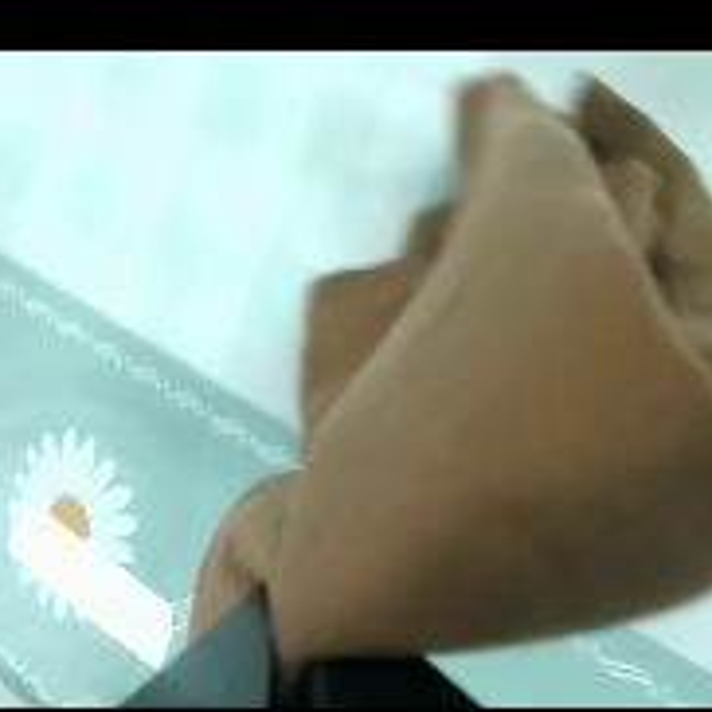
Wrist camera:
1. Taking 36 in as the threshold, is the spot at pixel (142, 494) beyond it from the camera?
No
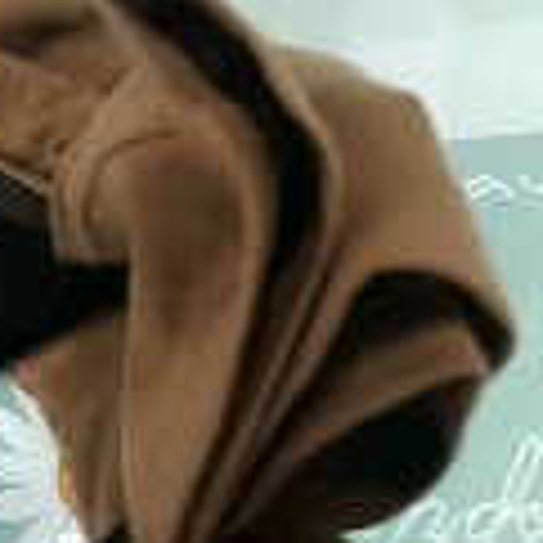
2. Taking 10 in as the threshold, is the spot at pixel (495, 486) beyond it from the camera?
Yes
